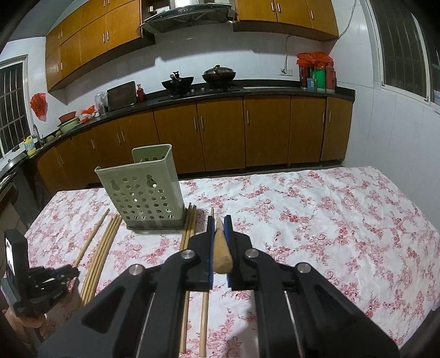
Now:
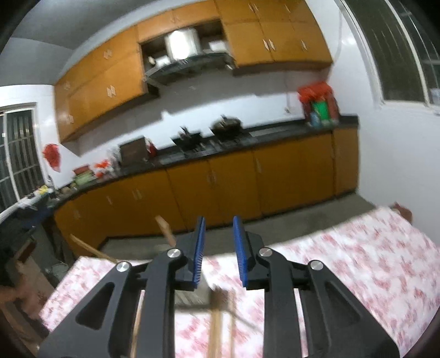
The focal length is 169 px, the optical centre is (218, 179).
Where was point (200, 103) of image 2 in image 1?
[195, 52]
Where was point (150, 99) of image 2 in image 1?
[144, 45]
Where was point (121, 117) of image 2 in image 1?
[112, 63]
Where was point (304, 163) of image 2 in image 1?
[294, 122]
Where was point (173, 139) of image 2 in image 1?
[163, 82]
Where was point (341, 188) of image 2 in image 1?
[328, 156]
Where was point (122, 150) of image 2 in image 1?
[110, 94]
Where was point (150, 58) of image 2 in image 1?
[150, 7]
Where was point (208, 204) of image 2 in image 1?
[192, 149]
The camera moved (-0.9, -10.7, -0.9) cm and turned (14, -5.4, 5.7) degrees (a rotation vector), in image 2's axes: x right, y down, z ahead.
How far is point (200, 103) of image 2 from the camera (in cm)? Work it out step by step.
Match in image 1: (195, 52)
Lens distortion: too large to triangulate
Depth by eye ≈ 177.3 cm
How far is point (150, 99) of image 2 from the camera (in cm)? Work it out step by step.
Match in image 1: (144, 45)
Lens distortion: too large to triangulate
Depth by eye ≈ 167.1 cm
